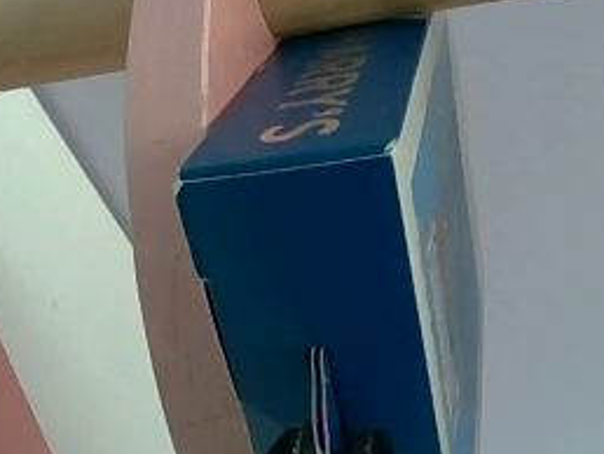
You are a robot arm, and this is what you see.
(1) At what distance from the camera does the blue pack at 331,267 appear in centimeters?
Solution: About 14.4 cm
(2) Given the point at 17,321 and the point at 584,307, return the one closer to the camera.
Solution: The point at 17,321
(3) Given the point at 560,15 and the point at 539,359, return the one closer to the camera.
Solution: The point at 560,15
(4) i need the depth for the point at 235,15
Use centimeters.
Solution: About 18.9 cm
